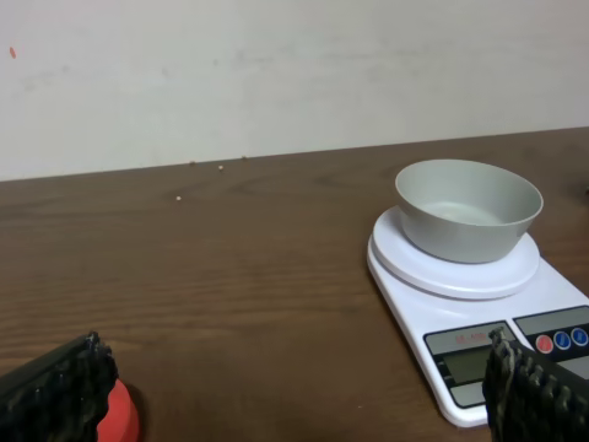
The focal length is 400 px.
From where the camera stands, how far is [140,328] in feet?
1.064

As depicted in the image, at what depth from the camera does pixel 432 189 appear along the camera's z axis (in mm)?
387

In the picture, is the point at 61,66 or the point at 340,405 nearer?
the point at 340,405

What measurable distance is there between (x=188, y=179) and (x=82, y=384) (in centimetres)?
48.7

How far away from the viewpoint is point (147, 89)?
21.19 inches

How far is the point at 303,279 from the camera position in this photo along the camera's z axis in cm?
37.0

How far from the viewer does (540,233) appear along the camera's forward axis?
1.383ft

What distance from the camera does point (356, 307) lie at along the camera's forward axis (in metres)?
0.337

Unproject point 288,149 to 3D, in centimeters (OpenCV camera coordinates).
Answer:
(-0.8, -11.1, 62.0)

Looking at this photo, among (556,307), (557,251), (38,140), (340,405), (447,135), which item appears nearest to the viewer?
(340,405)

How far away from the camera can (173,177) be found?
0.564 m

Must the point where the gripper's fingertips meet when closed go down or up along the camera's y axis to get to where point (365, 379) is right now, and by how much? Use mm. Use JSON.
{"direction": "down", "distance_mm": 78}

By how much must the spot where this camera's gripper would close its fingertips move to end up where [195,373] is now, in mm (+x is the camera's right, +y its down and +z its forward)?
(-72, 76, 191)

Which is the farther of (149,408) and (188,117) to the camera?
(188,117)

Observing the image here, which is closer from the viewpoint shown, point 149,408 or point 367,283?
point 149,408

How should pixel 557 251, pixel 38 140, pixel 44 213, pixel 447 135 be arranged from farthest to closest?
pixel 447 135
pixel 38 140
pixel 44 213
pixel 557 251

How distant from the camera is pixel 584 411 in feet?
0.215

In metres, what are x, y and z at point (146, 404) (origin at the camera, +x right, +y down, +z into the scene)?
(-0.099, 0.123, 0.267)

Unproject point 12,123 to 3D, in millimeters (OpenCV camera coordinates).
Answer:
(-372, -129, 529)

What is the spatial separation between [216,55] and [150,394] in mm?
429

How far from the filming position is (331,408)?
0.854 feet

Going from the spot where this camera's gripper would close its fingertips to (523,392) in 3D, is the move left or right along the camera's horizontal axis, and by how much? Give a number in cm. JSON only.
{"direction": "right", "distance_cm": 4.7}

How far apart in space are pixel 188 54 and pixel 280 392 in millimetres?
442

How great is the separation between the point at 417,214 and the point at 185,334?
0.680ft

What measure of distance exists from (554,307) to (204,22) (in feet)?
1.632

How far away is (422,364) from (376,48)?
458 mm

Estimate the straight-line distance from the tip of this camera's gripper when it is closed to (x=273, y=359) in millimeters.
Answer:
212
